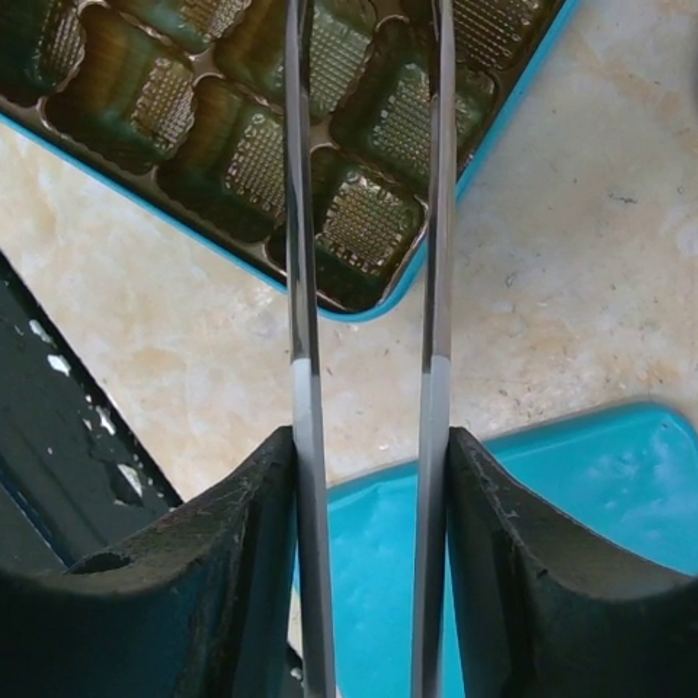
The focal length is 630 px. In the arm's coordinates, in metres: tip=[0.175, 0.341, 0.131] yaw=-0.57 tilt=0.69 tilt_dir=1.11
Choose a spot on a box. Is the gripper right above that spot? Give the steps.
Box: pixel (137, 102)
Going straight down, the gripper lands at: (403, 351)
Offset right in the picture ≈ -0.100 m
Offset up in the picture ≈ 0.097 m
Picture right, in the arm's axes = (cos(yaw), sin(yaw)) = (cos(-0.57), sin(-0.57)) = (0.842, -0.540)
Picture up, in the arm's axes = (-sin(yaw), cos(yaw)) = (0.540, 0.842)
Move = offset right * picture right + offset up * picture up = -0.100 * (0.842, -0.540) + 0.097 * (0.540, 0.842) = (-0.032, 0.136) m
Target = tip + move = (0.175, 0.341) + (-0.032, 0.136) = (0.143, 0.477) m
Distance to move = sqrt((-0.032)^2 + 0.136^2) = 0.140 m
Lined up (within 0.02 m)? 0.140 >= 0.02, so no
